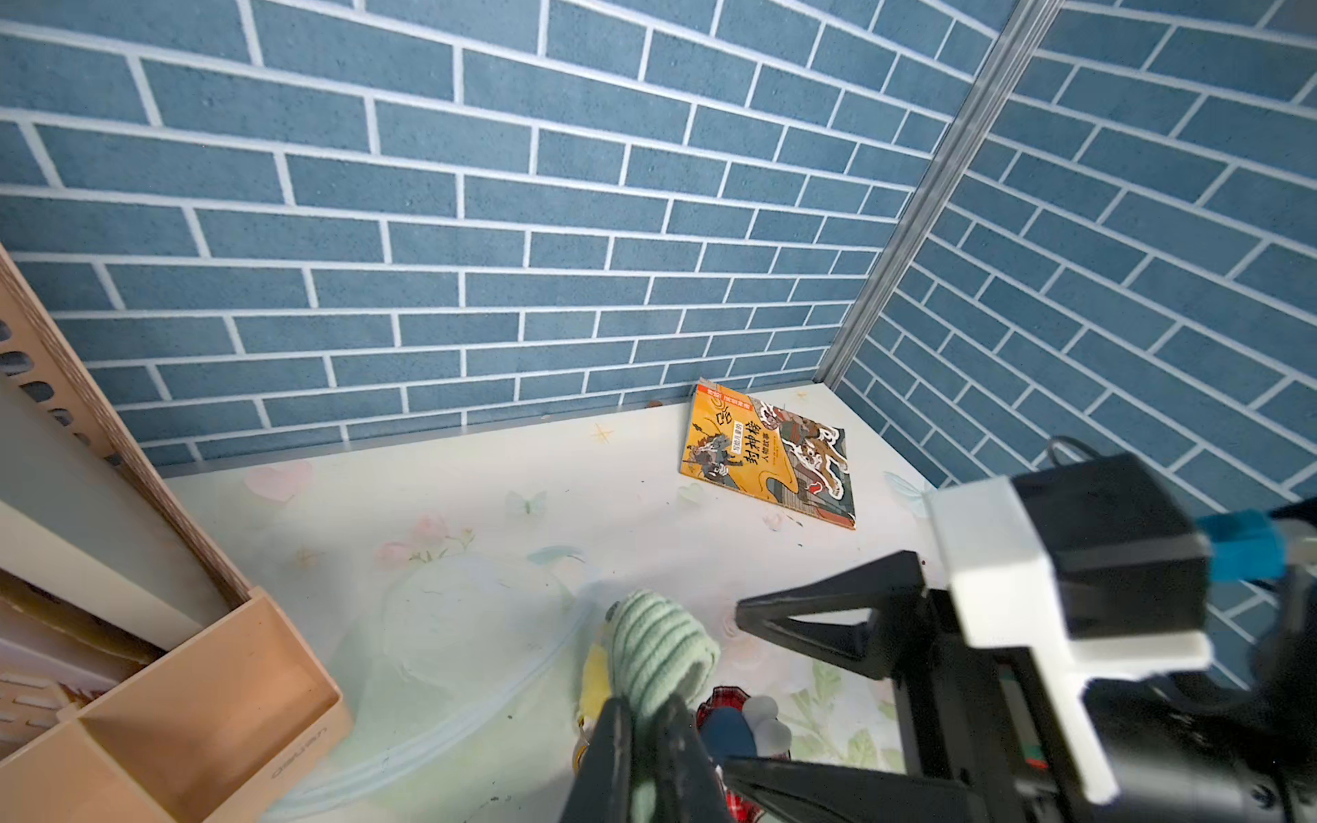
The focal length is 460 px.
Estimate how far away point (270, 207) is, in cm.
32.9
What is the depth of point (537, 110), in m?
0.379
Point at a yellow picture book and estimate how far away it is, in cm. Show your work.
Pixel: (756, 450)
Endpoints: (689, 425), (849, 478)
Size in the image = √((849 − 689)² + (478 − 425)²) = 169 px
Real size ≈ 22.8 cm
Depth = focal length × real size / size in the image = 460 × 22.8 / 169 = 62.1 cm
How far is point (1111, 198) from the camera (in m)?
0.512
